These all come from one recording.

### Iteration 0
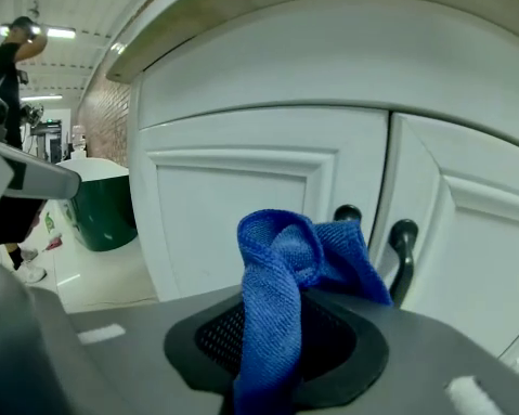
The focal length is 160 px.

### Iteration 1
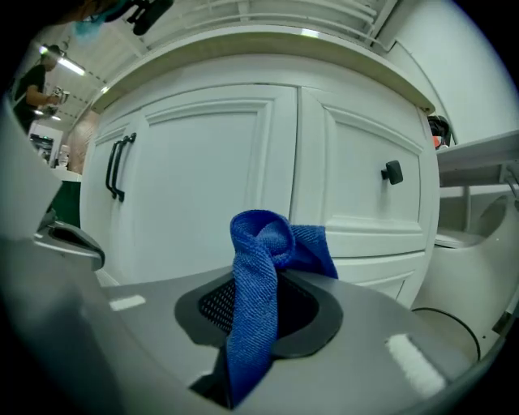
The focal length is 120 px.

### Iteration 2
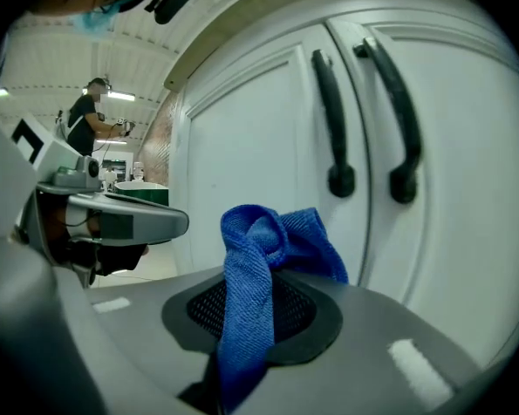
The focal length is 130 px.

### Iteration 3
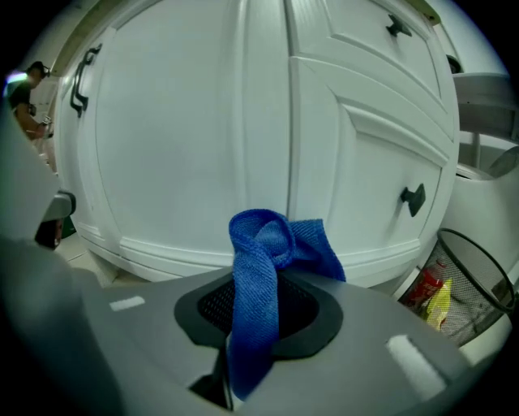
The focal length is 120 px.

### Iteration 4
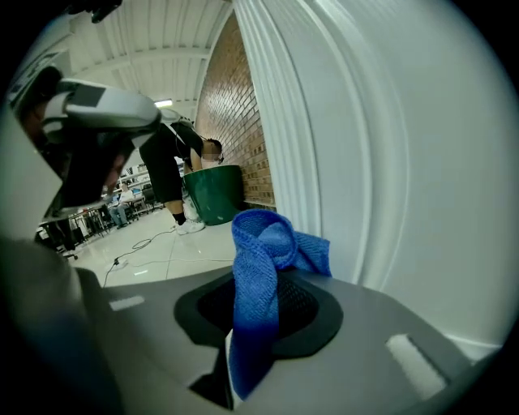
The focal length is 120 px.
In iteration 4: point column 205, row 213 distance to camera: 1117mm
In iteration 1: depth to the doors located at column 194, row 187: 143mm
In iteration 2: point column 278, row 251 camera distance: 91mm
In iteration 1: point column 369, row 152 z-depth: 126mm
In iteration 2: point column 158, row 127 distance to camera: 2089mm
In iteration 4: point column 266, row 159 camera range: 879mm
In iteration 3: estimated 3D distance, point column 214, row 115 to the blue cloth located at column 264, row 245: 104mm
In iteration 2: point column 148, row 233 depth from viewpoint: 86mm
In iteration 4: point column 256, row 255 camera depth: 82mm
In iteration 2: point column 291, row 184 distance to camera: 104mm
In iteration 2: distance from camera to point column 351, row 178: 73mm
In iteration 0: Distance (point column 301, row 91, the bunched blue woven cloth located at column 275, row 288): 120mm
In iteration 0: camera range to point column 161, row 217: 218mm
